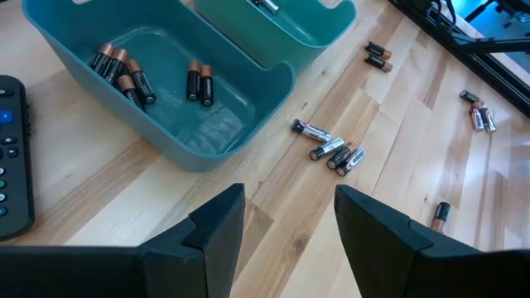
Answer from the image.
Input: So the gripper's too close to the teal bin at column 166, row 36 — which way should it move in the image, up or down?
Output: down
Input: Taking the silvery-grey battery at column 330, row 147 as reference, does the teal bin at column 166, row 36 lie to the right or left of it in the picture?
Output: left
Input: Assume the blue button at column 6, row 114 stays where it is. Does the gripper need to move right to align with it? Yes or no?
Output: no
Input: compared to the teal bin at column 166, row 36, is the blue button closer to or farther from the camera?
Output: closer
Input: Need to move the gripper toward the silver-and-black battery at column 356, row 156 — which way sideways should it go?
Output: right
